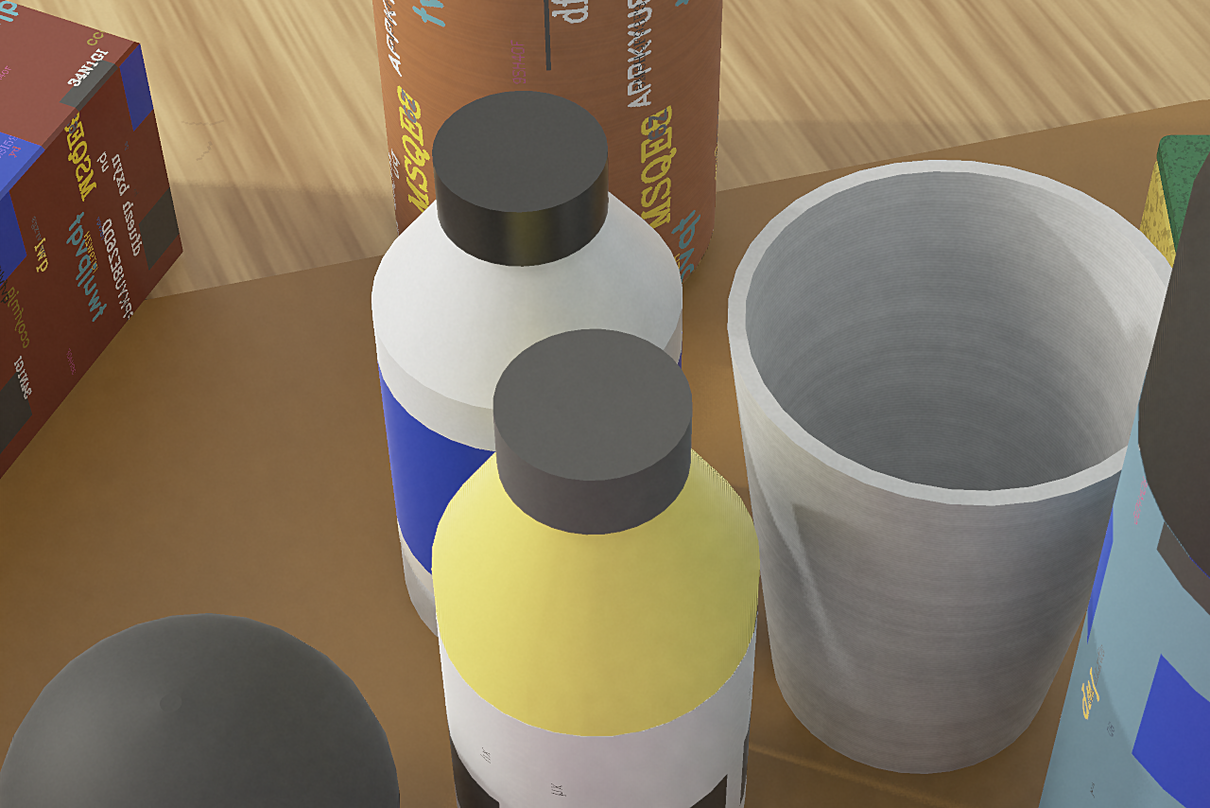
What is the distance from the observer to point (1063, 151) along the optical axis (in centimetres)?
57.1

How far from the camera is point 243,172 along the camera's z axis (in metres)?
0.57

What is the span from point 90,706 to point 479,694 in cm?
6.5

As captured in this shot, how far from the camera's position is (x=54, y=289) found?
19.80 inches

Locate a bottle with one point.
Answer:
(596, 593)

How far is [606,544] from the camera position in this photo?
36.0 centimetres

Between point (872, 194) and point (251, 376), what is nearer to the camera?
point (872, 194)

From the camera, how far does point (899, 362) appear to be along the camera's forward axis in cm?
45.6

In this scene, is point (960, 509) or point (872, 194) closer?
point (960, 509)

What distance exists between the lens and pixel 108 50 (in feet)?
1.64

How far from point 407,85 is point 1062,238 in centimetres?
14.4

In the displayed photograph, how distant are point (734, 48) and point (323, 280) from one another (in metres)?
0.13

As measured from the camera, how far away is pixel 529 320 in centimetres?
40.9

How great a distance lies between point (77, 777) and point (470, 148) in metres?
0.12

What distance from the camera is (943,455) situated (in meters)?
0.47

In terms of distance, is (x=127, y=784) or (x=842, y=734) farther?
(x=842, y=734)

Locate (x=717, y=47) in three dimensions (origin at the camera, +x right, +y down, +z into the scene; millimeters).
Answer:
(24, -75, 502)

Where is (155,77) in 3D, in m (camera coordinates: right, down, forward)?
(-0.112, -0.081, 0.592)
